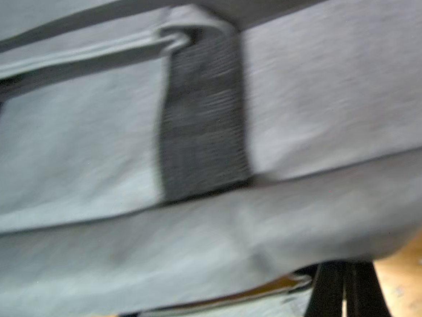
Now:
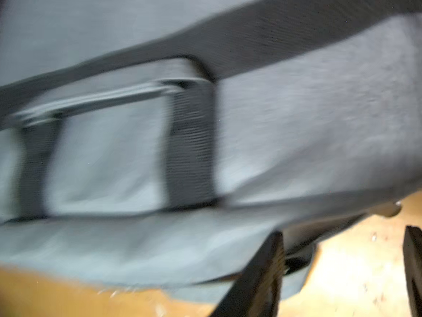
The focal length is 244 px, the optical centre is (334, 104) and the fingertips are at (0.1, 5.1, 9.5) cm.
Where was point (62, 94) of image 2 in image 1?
[10, 58]
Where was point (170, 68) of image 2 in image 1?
[178, 15]
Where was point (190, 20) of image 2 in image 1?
out of view
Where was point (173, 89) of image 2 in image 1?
[180, 42]
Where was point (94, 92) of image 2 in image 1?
[61, 50]
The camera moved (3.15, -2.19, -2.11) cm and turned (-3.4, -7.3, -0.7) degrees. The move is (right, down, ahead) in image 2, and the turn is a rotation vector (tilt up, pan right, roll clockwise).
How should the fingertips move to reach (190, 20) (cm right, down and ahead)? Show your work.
Same point in image 1: out of view, so can't triangulate
Estimated depth ≈ 14.4 cm
Right of the camera ≈ -8.5 cm
Down from the camera ≈ -4.6 cm
Offset = (right, down, depth) - fingertips = (-8.5, -4.6, 14.4) - (0.1, 5.1, 9.5) = (-8.6, -9.7, 4.9) cm
Would closing now pinch that exact spot? no
